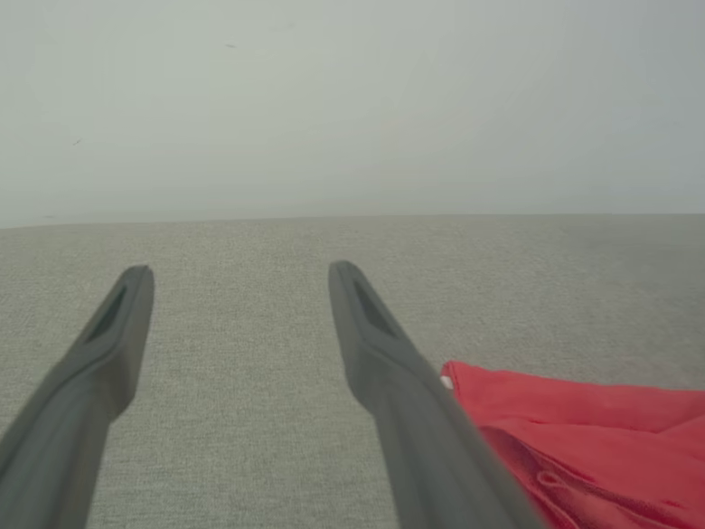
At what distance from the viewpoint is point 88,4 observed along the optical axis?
45.1 centimetres

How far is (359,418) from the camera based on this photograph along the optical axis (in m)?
0.26

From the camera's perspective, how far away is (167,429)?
9.16 inches

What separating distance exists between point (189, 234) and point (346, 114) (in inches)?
11.23

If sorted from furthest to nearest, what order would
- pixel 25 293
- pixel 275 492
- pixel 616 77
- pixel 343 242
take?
pixel 616 77 → pixel 343 242 → pixel 25 293 → pixel 275 492

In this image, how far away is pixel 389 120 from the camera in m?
0.61

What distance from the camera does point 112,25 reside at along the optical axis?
1.538 feet

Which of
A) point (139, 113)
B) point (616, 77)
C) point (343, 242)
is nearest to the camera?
point (343, 242)

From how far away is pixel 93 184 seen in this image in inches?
22.18

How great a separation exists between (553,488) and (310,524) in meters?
0.11

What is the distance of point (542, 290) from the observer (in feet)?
1.28

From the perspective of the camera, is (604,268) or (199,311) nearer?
(199,311)

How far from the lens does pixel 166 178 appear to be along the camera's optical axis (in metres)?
0.58

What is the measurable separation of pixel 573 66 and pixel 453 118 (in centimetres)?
16.8

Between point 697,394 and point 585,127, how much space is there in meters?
0.50

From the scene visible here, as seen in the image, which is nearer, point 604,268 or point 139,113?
point 604,268

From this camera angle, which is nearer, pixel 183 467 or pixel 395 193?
pixel 183 467

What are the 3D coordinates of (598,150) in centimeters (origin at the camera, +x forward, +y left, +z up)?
(71.6, -35.7, 16.9)

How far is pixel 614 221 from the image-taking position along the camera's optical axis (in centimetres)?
54.7

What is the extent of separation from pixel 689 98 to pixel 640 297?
0.47m

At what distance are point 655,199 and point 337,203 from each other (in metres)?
0.52

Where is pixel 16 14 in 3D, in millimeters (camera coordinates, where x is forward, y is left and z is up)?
(434, 389, 296)

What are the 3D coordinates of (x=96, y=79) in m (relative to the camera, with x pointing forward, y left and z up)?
(0.494, 0.317, 0.234)
